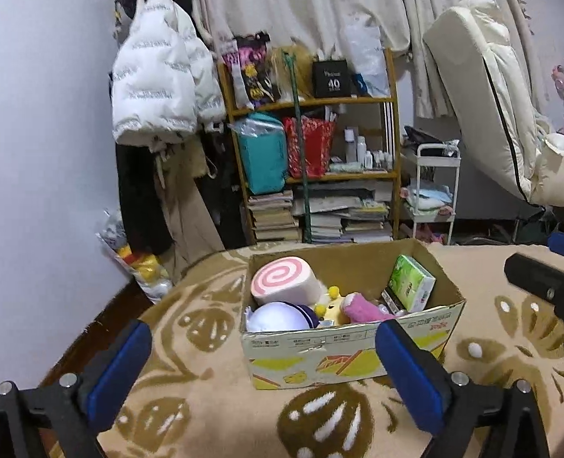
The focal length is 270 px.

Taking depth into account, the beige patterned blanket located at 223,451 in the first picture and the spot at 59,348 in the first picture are 100.3 centimetres apart.
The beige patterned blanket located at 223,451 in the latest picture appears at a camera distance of 21.0 centimetres.
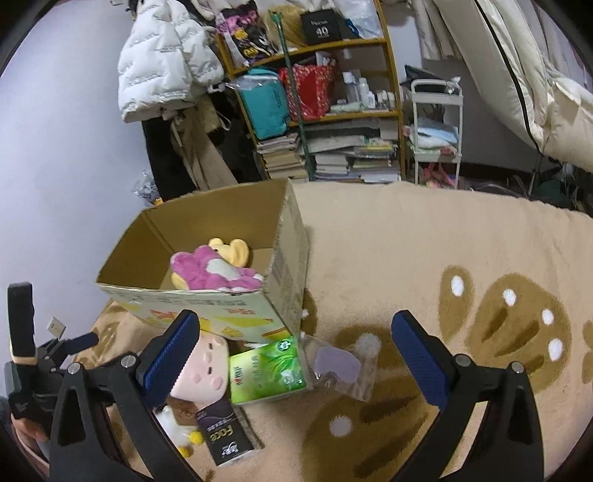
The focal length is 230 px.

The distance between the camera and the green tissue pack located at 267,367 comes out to 18.3 centimetres.
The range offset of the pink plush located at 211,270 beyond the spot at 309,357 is 4.1 centimetres.
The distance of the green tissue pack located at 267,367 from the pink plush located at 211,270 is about 11.4 centimetres.
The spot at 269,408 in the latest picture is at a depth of 18.1 centimetres.
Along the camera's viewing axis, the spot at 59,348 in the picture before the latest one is 71.6 centimetres out.
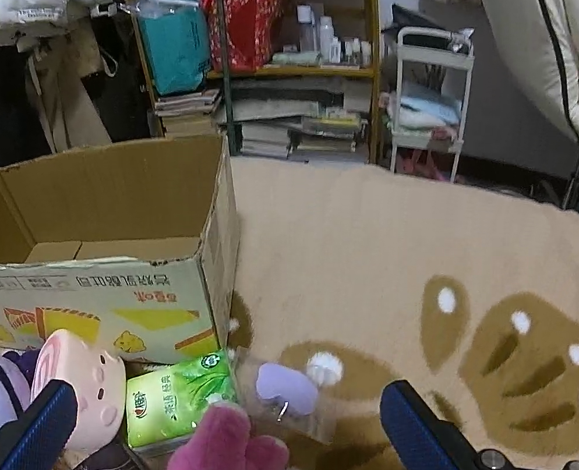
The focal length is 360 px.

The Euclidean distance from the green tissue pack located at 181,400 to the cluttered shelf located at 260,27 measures 97.3 centimetres.
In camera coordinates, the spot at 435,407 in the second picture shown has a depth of 13.9 centimetres.
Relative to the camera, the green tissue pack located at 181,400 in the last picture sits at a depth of 19.2 centimetres.
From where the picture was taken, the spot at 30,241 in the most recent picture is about 33.1 centimetres away.
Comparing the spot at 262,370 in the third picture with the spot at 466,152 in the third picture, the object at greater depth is the spot at 466,152 in the third picture.
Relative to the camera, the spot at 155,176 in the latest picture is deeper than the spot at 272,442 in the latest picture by 11.5 centimetres.
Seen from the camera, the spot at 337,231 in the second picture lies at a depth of 33.5 centimetres.
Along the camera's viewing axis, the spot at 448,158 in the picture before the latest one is 65.8 centimetres out.
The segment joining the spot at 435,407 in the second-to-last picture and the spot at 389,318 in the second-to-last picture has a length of 11.0 centimetres.
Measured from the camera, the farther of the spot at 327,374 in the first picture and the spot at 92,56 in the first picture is the spot at 92,56 in the first picture.
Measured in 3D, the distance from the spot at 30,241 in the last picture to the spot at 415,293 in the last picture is 40.5 centimetres.
